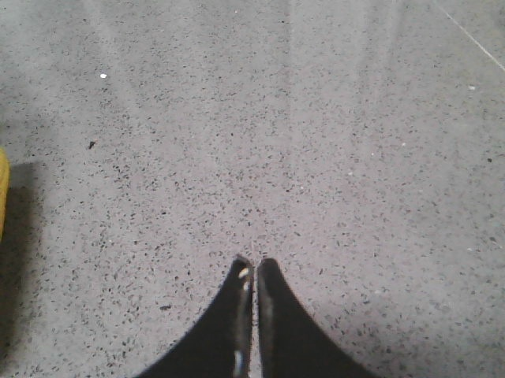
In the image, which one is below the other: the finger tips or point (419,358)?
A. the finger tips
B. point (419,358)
B. point (419,358)
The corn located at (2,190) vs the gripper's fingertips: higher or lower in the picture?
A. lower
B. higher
B. higher
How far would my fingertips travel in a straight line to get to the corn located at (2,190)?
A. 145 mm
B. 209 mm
B. 209 mm
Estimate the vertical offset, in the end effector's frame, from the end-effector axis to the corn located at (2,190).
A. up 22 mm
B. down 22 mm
B. down 22 mm
